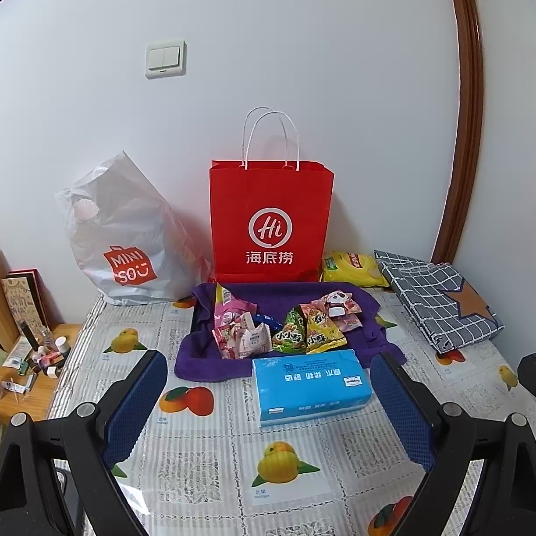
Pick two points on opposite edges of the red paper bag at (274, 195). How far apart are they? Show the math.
Real span ≈ 22.3 cm
Opposite edges: (210, 198), (331, 194)
Apparent span = √((331 - 210)² + (198 - 194)²) = 121 px
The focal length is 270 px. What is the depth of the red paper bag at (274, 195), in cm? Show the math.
Distance = focal length × real span / apparent span = 270 × 22.3 / 121 = 49.8 cm
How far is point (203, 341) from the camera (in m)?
0.440
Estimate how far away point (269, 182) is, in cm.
46.1
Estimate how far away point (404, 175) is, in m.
0.620
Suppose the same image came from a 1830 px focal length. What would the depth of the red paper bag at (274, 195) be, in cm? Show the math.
Distance = focal length × real span / apparent span = 1830 × 22.3 / 121 = 337.3 cm
